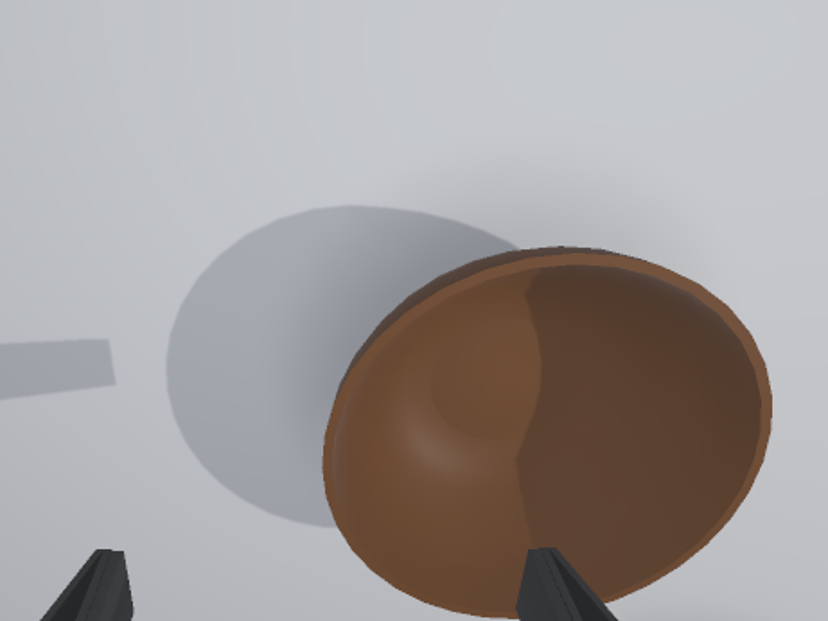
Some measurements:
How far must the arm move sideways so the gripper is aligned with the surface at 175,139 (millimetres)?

45 mm left, roughly.

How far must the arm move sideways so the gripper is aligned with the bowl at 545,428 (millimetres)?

86 mm right, roughly.

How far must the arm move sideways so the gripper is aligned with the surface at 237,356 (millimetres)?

30 mm left, roughly.

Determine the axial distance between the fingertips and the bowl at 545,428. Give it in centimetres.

The bowl at 545,428 is 10.6 cm ahead.

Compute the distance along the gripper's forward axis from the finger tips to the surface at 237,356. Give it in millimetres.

Approximately 114 mm.

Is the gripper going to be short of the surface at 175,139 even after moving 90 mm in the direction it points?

yes

